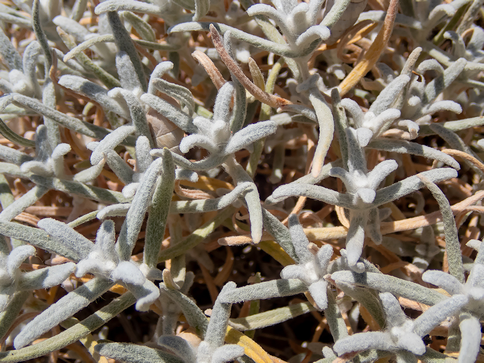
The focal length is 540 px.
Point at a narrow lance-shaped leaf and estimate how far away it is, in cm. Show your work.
Pixel: (159, 210)
Edges: (149, 266), (169, 151)
Size in the image = √((169 − 149)² + (266 − 151)²) = 117 px
Physical size ≈ 2.5 cm
Distance = focal length × physical size / size in the image = 540 × 2.5 / 117 = 11.5 cm
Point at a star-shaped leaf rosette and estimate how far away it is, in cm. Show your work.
Pixel: (361, 193)
Edges: (276, 200), (454, 169)
Size in the image = √((454 − 276)² + (200 − 169)²) = 181 px
Physical size ≈ 3.9 cm
Distance = focal length × physical size / size in the image = 540 × 3.9 / 181 = 11.6 cm
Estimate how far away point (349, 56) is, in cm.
14.9
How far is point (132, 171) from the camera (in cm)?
12.5
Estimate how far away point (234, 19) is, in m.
0.140
